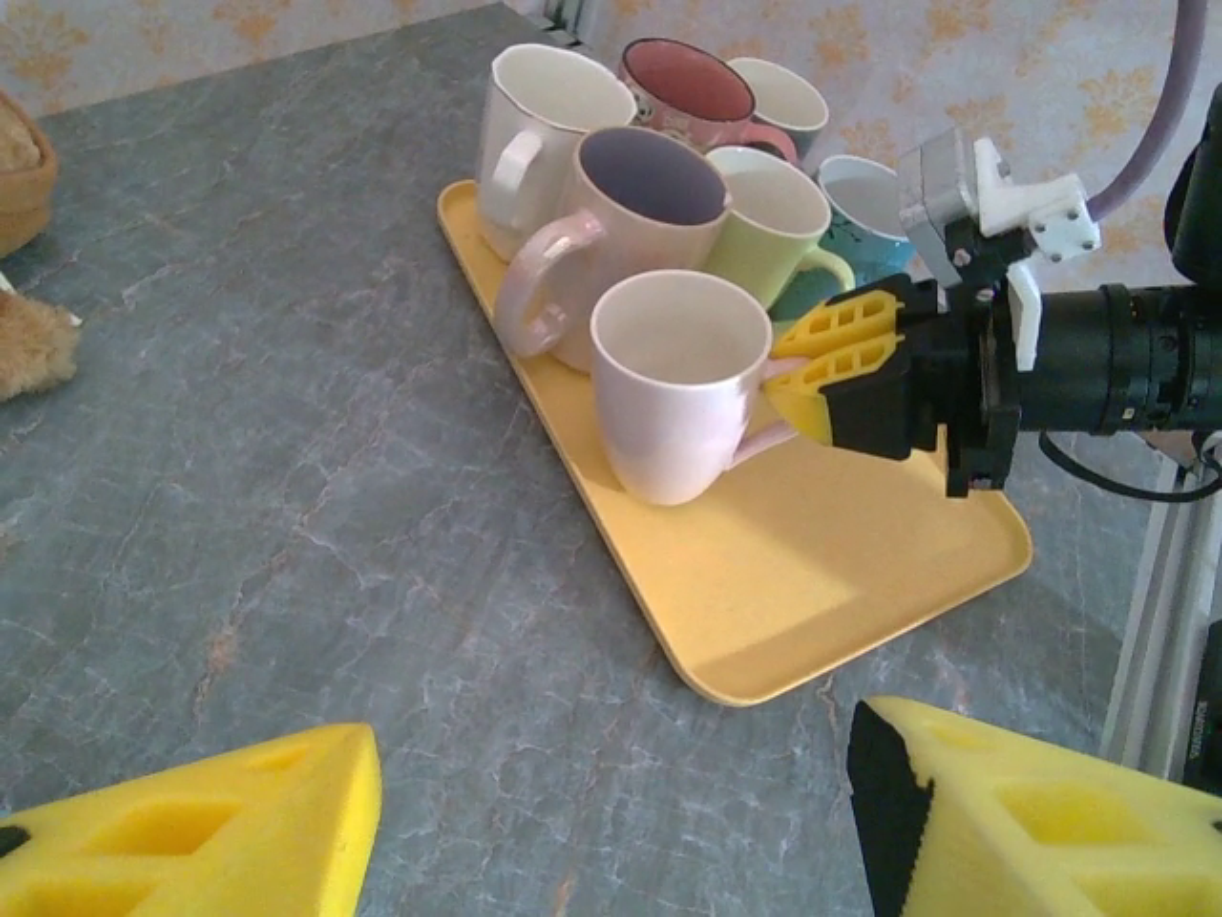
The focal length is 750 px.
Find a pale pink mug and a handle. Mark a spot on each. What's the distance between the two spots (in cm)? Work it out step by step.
Pale pink mug: pixel (673, 205), depth: about 41.1 cm
Handle: pixel (503, 190), depth: about 38.9 cm
Gap across the image: about 9.0 cm
Depth gap = 41.1 - 38.9 = 2.2 cm
Total distance = sqrt(gap across the image^2 + depth gap^2) = sqrt(9.0^2 + 2.2^2) = 9.3 cm
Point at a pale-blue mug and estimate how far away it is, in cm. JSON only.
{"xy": [860, 186], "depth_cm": 47.9}
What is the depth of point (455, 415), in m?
0.410
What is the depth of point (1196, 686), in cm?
45.2
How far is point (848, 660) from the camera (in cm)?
37.5
